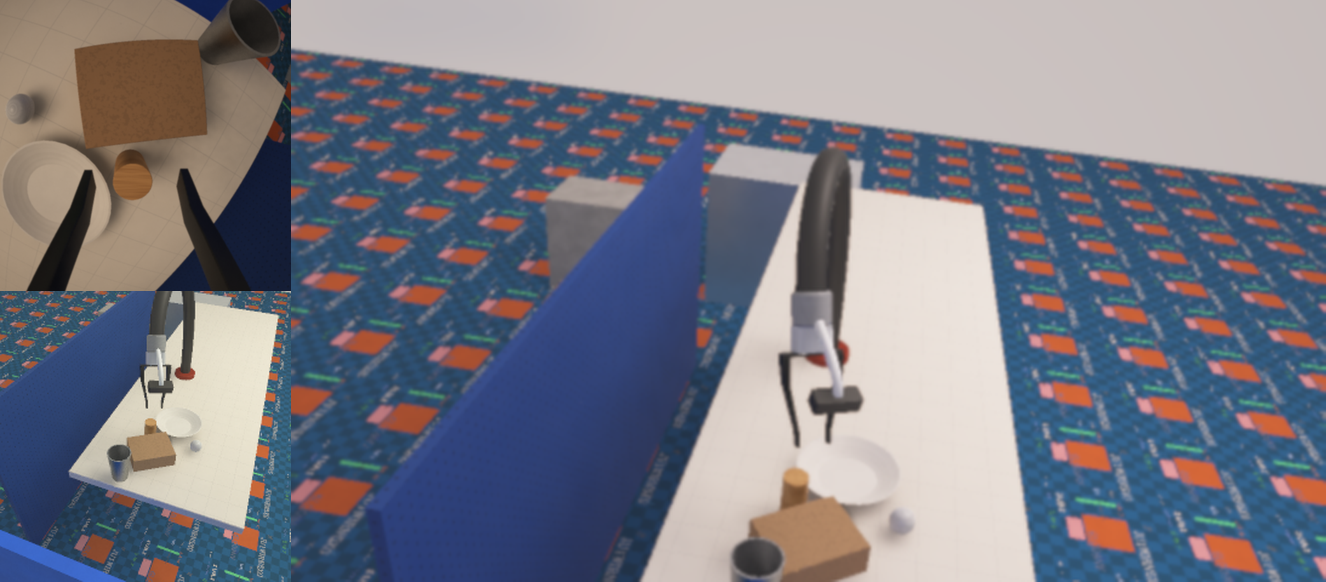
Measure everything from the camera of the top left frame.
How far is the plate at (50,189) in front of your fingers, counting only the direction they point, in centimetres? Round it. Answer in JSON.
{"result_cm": 10}

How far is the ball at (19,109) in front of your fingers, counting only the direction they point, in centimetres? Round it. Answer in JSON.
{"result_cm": 12}

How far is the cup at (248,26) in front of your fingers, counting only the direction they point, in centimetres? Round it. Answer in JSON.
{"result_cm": 15}

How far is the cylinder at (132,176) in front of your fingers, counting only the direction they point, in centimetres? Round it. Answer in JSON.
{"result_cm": 6}

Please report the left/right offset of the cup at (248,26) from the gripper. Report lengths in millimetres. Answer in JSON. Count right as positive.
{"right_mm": 133}

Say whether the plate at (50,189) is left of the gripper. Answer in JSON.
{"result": true}

